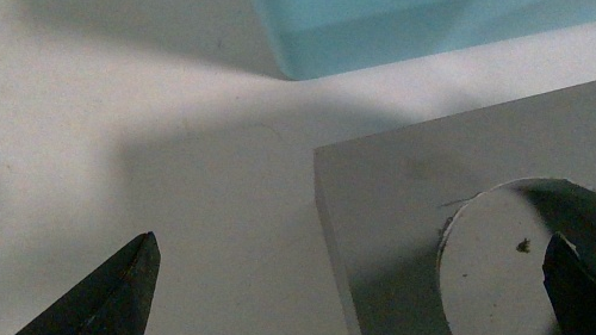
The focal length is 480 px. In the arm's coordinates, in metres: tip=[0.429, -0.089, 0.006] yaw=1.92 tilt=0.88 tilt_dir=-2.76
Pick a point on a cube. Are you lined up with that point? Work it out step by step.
Cube: pixel (395, 203)
Spot straight below the gripper: (338, 243)
Gap right in the picture ~ 0.013 m
Gap up in the picture ~ 0.010 m
Picture right, in the arm's axes = (cos(yaw), sin(yaw)) = (cos(1.92), sin(1.92)) = (-0.342, 0.940)
Picture up, in the arm's axes = (-sin(yaw), cos(yaw)) = (-0.940, -0.342)
Move = gap right * picture right + gap up * picture up = 0.013 * (-0.342, 0.940) + 0.010 * (-0.940, -0.342) = (-0.014, 0.009) m
New position = tip + move = (0.429, -0.089) + (-0.014, 0.009) = (0.415, -0.080) m
Distance to move = sqrt((-0.014)**2 + 0.009**2) = 0.017 m
Lined up (within 0.02 m)? 0.017 < 0.02, so yes
